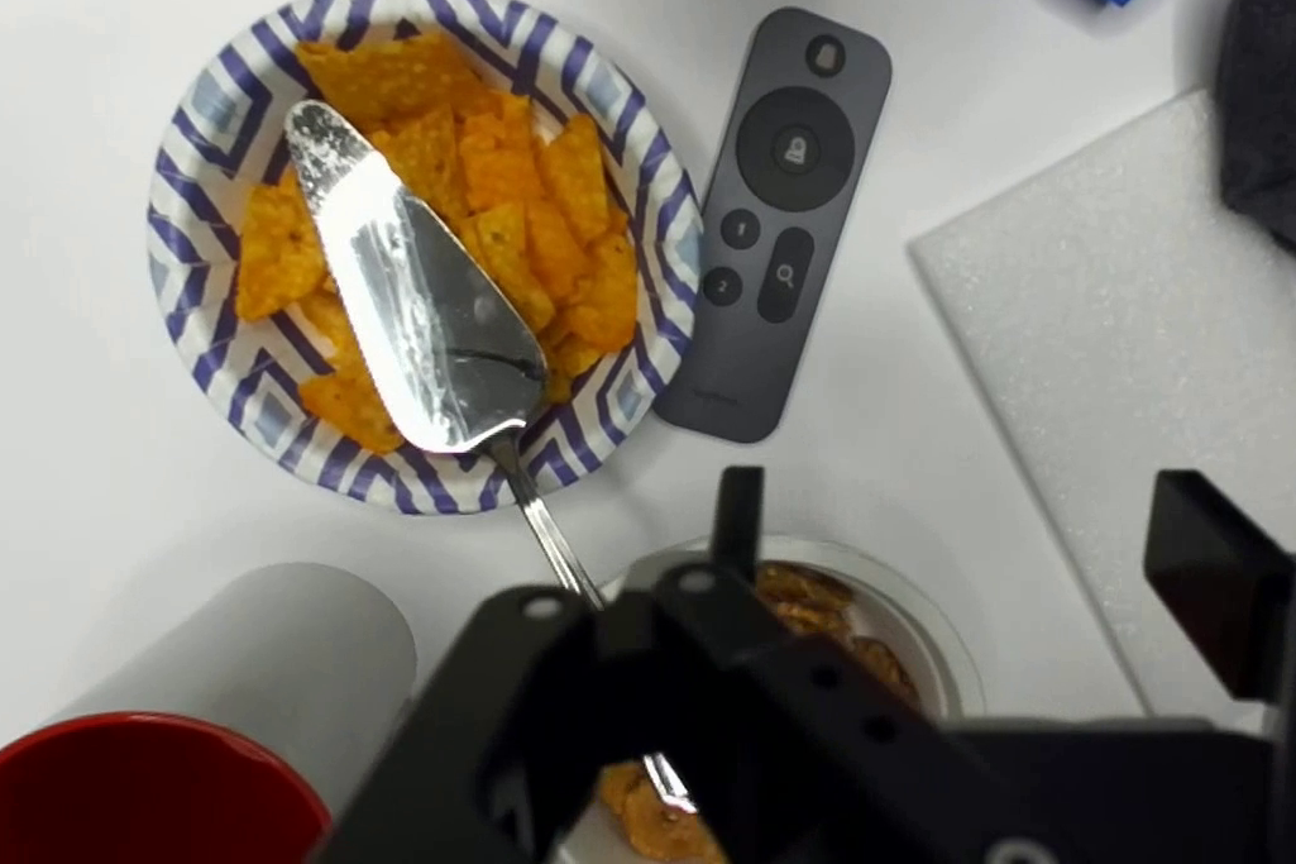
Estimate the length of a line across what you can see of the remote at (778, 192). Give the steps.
Actual size: about 14.1 cm
Edge pixels: (701, 434), (833, 21)
Size in pixels = sqrt((833 - 701)^2 + (434 - 21)^2) = 434 px
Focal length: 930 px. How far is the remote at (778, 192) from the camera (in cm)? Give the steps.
Distance = focal length * actual size / size in pixels = 930 * 14.1 / 434 = 30.2 cm
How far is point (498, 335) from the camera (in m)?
0.277
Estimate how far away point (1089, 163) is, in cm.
31.9
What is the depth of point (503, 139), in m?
0.288
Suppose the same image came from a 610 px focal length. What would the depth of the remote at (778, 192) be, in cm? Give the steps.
Distance = focal length * actual size / size in pixels = 610 * 14.1 / 434 = 19.8 cm
